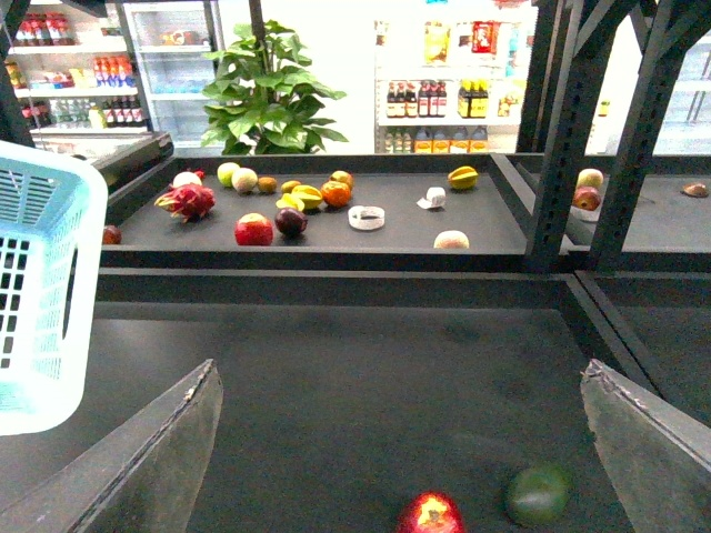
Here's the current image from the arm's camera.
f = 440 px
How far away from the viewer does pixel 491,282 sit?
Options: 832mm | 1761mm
832mm
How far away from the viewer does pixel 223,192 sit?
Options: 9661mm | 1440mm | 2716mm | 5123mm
1440mm
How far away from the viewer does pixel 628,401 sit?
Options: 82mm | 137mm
82mm
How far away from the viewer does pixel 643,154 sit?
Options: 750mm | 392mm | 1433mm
750mm
